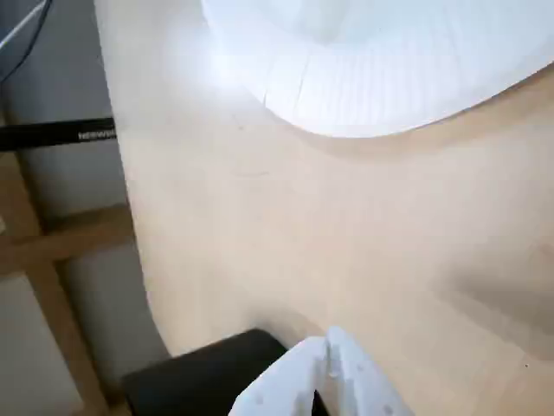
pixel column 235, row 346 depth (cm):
18.9
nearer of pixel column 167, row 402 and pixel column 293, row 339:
pixel column 167, row 402
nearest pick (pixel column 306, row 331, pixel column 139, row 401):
pixel column 139, row 401
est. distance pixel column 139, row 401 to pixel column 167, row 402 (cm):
1.3
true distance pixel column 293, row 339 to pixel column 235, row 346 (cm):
3.6
